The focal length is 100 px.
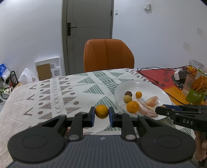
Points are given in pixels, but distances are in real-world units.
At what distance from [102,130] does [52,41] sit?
1.548 m

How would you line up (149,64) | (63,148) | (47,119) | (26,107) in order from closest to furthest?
(63,148)
(47,119)
(26,107)
(149,64)

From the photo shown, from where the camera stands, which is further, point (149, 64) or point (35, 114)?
point (149, 64)

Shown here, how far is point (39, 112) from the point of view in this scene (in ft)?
0.809

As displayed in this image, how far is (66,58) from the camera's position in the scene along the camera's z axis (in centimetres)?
149.8

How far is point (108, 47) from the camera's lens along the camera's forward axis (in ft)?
2.523

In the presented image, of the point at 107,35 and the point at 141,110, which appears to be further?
the point at 107,35

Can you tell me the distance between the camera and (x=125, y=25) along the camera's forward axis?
3.898ft

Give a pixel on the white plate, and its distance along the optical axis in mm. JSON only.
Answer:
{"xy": [129, 86], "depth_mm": 355}

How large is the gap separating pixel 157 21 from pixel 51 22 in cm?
145.4

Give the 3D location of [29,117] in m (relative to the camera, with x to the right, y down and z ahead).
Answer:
(-0.225, 0.097, 0.222)

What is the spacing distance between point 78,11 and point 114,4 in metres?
0.652

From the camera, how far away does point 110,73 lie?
1.629 ft

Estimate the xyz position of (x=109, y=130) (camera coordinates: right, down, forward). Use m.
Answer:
(0.018, 0.110, 0.224)

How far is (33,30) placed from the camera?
102.0 centimetres

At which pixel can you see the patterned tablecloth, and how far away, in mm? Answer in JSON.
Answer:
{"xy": [52, 90], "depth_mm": 353}

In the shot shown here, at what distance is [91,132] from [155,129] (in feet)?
0.609

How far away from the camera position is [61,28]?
3.987 ft

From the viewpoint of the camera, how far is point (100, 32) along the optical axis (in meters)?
1.492
